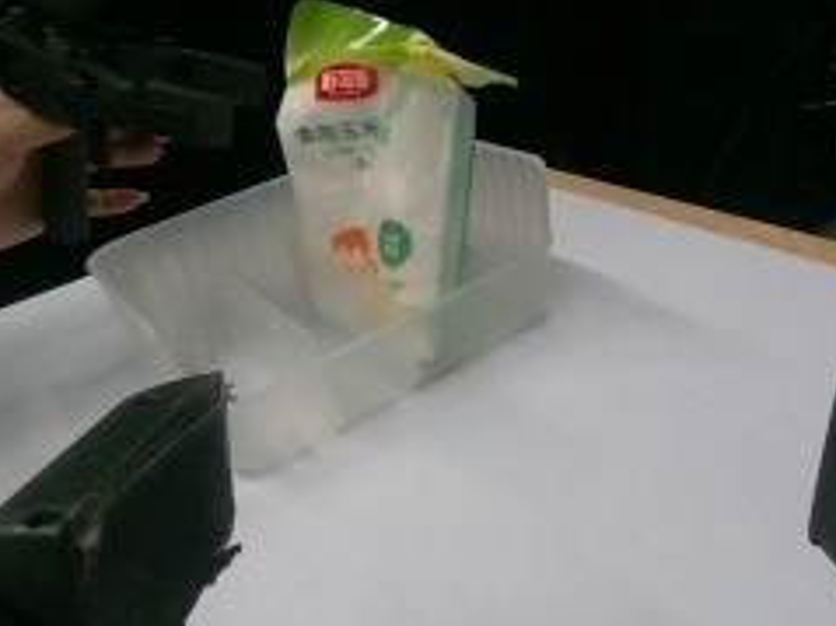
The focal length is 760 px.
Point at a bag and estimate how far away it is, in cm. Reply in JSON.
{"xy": [383, 190], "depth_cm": 39.9}
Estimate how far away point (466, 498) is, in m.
0.347
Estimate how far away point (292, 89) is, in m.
0.410
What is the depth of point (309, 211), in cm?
43.8
